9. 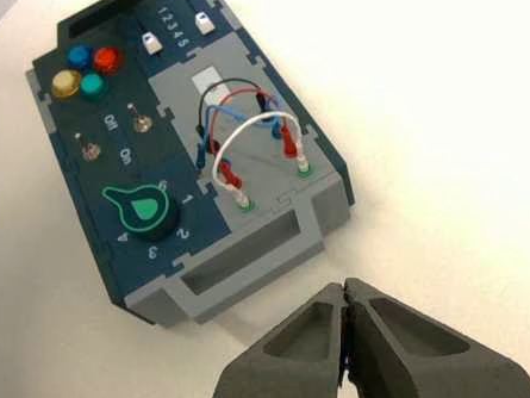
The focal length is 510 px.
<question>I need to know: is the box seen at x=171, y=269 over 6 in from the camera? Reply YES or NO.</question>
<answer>YES</answer>
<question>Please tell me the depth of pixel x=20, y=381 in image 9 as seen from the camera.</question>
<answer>19.6 in.</answer>
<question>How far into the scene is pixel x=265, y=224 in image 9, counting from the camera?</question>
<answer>Looks like 16.1 in.</answer>
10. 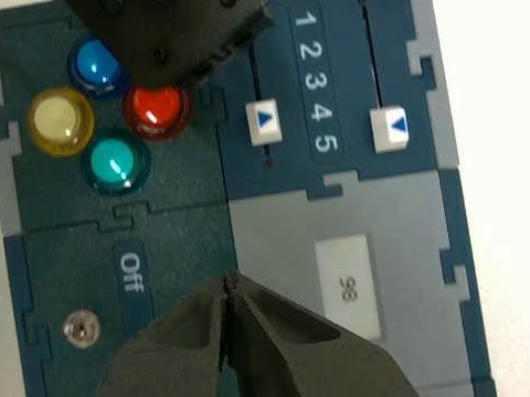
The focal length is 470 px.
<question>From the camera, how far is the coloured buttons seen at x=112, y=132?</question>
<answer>Roughly 8.4 in from the viewpoint.</answer>
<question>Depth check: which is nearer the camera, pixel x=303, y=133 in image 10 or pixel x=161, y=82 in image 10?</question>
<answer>Closer: pixel x=161, y=82 in image 10</answer>
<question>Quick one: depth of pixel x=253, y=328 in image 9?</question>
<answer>About 18.1 in from the camera.</answer>
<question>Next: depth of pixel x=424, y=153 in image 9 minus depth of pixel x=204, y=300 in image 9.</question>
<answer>Pixel x=424, y=153 in image 9 sits 4.0 in further back.</answer>
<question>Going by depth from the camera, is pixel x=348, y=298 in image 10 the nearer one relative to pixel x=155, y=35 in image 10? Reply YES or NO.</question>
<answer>NO</answer>
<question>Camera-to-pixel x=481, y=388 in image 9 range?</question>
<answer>About 2.9 in from the camera.</answer>
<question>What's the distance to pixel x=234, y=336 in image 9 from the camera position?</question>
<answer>Close to 18.2 in.</answer>
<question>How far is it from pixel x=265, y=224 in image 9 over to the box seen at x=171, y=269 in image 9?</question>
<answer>My estimate is 3.2 in.</answer>
